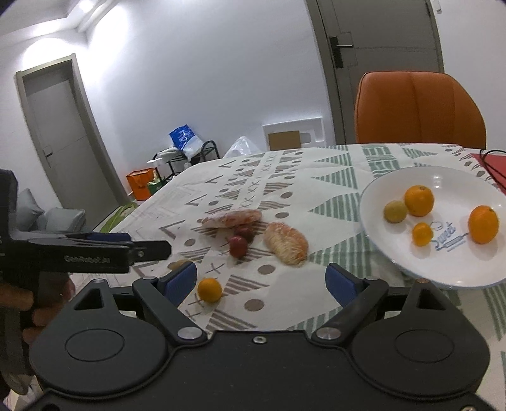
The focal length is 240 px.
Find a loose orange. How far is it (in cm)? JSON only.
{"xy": [210, 289], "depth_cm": 21.6}
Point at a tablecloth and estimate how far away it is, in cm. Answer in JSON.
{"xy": [316, 189], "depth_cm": 34.3}
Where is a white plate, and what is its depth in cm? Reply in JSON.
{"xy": [376, 196], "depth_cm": 25.3}
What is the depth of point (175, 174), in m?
2.25
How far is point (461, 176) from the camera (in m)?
0.22
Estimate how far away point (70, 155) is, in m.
1.90
